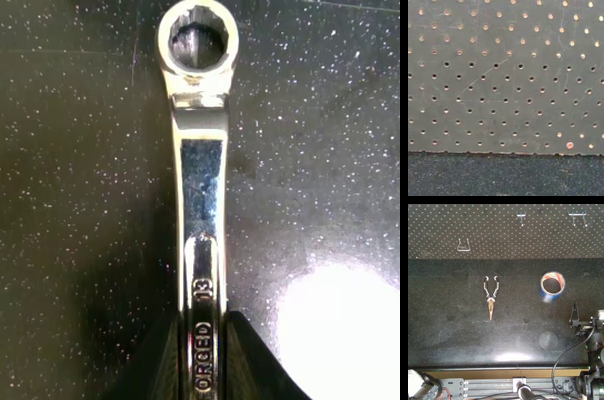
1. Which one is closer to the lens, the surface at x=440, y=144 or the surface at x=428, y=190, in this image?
The surface at x=428, y=190
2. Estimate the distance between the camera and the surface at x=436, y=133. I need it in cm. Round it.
34 cm
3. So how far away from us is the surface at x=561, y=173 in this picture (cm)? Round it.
34 cm
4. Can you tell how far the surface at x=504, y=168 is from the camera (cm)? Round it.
34 cm
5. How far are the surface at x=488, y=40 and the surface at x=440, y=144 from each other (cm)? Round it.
13 cm
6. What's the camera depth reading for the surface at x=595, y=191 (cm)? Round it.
32 cm
